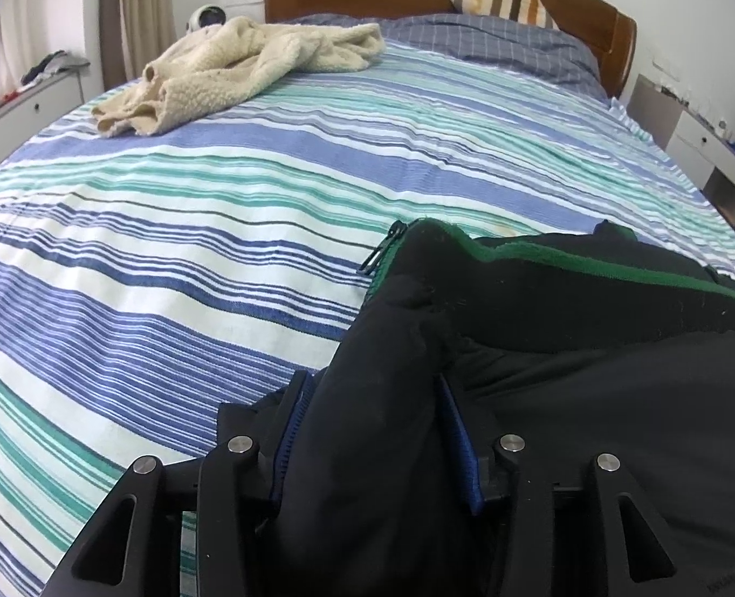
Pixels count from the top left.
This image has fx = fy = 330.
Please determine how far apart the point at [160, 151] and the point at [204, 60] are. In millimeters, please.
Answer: Approximately 215 millimetres.
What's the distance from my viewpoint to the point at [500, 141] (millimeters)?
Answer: Approximately 329 millimetres.
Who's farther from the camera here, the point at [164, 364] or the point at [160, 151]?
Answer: The point at [160, 151].
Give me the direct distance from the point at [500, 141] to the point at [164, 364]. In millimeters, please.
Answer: Approximately 381 millimetres.
